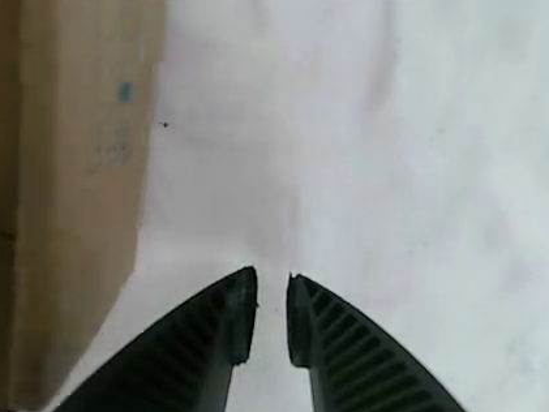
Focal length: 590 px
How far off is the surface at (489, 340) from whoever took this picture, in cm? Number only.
15.8
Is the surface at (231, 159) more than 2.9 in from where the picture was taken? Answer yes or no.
yes
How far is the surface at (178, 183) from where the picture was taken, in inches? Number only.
6.0
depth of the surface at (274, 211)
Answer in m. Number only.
0.152
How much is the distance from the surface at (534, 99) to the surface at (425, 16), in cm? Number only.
3.3
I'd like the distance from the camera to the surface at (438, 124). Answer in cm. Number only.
14.2
